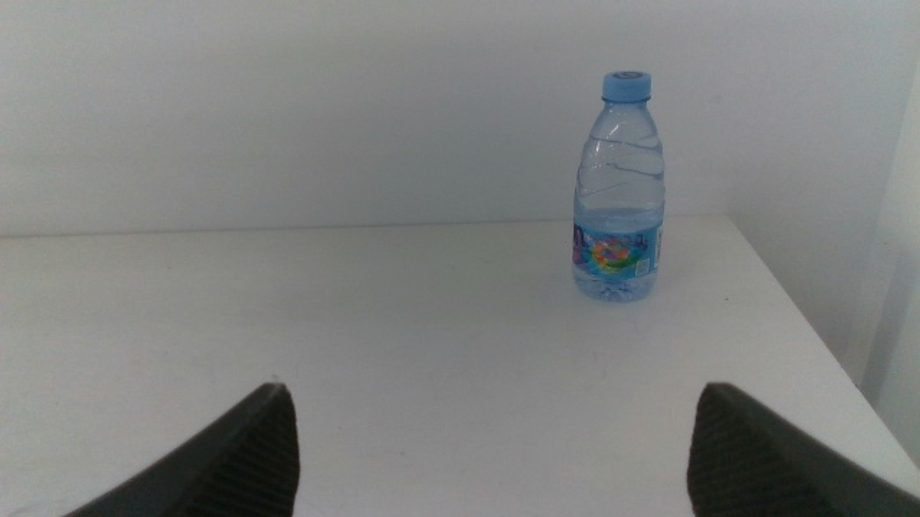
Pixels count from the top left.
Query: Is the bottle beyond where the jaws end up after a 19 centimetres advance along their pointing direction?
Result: Yes.
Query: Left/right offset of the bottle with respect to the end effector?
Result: Right 10.3 centimetres.
